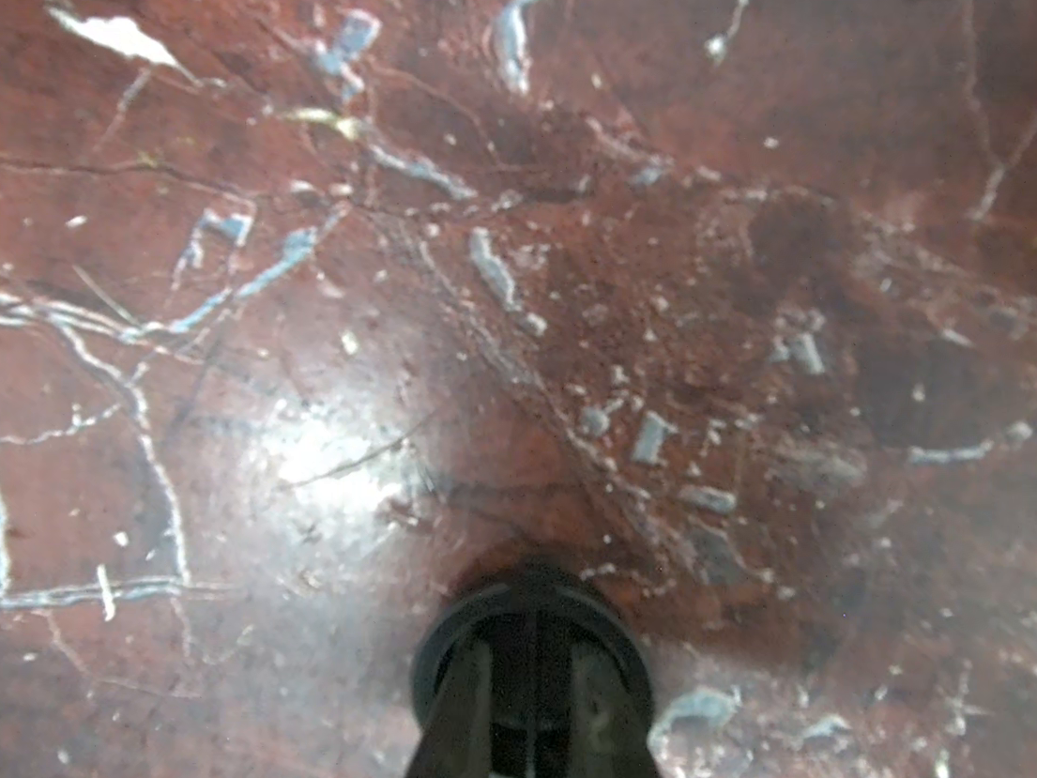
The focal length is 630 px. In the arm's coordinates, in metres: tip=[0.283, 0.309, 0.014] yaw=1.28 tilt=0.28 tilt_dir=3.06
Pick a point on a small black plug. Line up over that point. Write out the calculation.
Small black plug: pixel (534, 619)
Going straight down, the gripper lands at: (530, 673)
Error right in the image ≈ 0.001 m
Error up in the image ≈ 0.009 m
Image right, in the arm's axes = (cos(yaw), sin(yaw)) = (cos(1.28), sin(1.28)) = (0.287, 0.958)
Image up, in the arm's axes = (-sin(yaw), cos(yaw)) = (-0.958, 0.287)
Move = error right × image right + error up × image up = 0.001 × (0.287, 0.958) + 0.009 × (-0.958, 0.287) = (-0.008, 0.004) m
New position = tip + move = (0.283, 0.309) + (-0.008, 0.004) = (0.275, 0.313) m
Distance to move = √((-0.008)² + 0.004²) = 0.009 m
Lined up before moving (within 0.02 m)? 0.009 < 0.02, so yes
